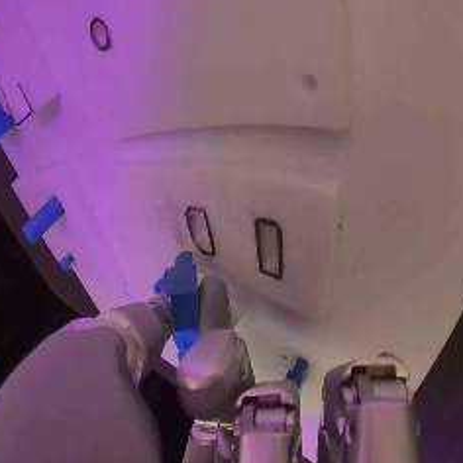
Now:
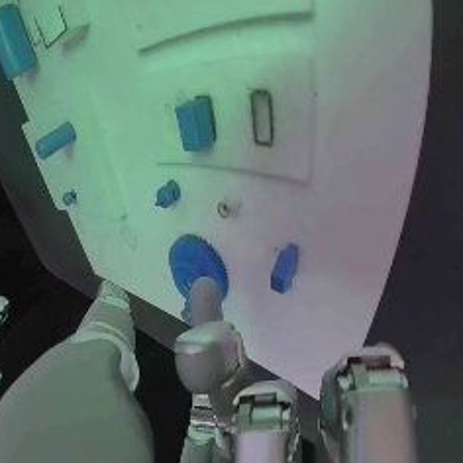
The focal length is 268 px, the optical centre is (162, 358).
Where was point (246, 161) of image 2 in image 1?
[250, 285]
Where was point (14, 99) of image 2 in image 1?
[1, 156]
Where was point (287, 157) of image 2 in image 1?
[298, 293]
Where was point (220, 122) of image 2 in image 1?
[219, 240]
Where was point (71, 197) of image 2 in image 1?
[70, 260]
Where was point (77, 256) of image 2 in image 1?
[85, 298]
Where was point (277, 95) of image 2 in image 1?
[287, 228]
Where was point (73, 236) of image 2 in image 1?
[78, 283]
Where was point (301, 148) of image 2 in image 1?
[315, 290]
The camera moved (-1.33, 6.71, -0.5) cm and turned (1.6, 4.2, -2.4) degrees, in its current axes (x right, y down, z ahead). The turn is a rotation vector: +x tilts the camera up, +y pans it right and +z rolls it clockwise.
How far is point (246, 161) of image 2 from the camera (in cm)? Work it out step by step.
In image 1: (250, 285)
Lens distortion: too large to triangulate
Estimated depth ≈ 13.4 cm
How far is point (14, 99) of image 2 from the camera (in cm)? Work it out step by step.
In image 1: (1, 156)
Lens distortion: too large to triangulate
Estimated depth ≈ 25.5 cm
